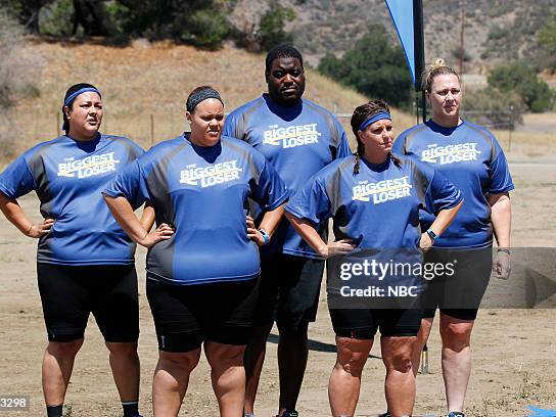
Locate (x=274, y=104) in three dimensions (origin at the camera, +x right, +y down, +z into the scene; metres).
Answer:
(-0.02, -0.60, 11.02)

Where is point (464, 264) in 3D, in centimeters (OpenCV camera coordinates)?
(109, 33, 1108)

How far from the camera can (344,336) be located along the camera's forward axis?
9858mm

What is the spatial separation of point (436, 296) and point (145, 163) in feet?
8.12

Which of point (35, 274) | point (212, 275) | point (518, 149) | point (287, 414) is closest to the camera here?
point (212, 275)

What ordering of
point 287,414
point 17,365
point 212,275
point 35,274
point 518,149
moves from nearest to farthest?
point 212,275 → point 287,414 → point 17,365 → point 35,274 → point 518,149

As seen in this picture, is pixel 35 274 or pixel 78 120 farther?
pixel 35 274

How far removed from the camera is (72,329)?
1064 centimetres

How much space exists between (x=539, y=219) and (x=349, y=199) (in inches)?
874

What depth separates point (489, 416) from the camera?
11797 mm

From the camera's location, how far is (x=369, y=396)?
42.7 feet

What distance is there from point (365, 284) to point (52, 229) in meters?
1.87

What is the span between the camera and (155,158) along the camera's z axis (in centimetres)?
947

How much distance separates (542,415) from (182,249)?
294 centimetres

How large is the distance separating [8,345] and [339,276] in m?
6.72

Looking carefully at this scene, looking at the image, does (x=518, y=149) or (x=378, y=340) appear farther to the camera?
(x=518, y=149)

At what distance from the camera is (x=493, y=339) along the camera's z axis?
1652 cm

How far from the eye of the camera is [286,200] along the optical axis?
1014cm

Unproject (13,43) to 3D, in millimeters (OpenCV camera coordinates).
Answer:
(-7981, -4986, 57286)

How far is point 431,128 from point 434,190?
45.1 inches

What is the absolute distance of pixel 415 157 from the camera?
10.1m

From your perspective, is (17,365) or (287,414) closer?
(287,414)

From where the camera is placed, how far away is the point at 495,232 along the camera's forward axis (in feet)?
37.0
